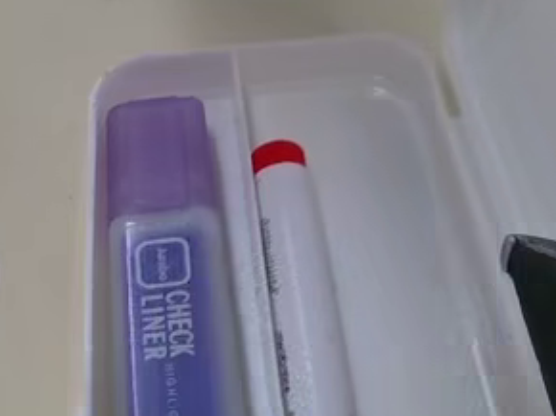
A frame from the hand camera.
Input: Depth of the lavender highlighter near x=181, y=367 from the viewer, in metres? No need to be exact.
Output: 0.15
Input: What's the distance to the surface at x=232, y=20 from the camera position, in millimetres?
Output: 240
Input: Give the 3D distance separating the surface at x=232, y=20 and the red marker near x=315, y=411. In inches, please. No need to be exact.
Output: 5
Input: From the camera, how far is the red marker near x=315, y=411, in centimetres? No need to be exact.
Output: 17
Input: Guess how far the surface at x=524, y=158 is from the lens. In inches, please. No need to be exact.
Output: 7
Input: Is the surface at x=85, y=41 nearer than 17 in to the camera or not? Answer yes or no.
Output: yes
